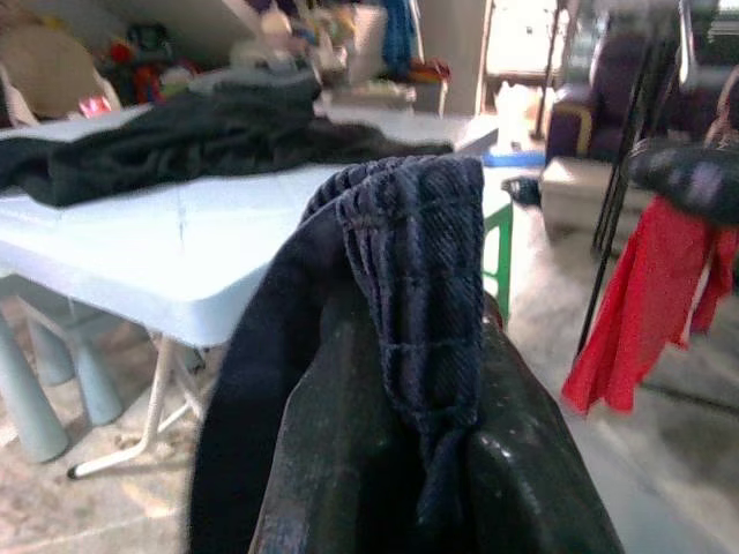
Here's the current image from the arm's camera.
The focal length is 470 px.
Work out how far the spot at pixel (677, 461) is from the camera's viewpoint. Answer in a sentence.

In this image, the depth of the spot at pixel (677, 461) is roughly 1.020 m.

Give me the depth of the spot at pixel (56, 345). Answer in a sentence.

From where the picture was taken, the spot at pixel (56, 345) is about 1.155 m away.

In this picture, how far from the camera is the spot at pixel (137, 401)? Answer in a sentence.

The image puts the spot at pixel (137, 401) at a depth of 1.134 m.

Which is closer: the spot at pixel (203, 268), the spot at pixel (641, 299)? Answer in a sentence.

Between the spot at pixel (203, 268) and the spot at pixel (641, 299), the lens is nearest to the spot at pixel (203, 268).

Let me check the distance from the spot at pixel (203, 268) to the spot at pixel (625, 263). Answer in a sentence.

In the real scene, the spot at pixel (203, 268) and the spot at pixel (625, 263) are separated by 0.604 m, point to point.

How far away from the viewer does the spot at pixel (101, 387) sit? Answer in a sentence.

Looking through the camera, the spot at pixel (101, 387) is about 1.062 m away.

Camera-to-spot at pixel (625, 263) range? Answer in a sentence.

Measured from the camera, the spot at pixel (625, 263) is 0.692 m away.

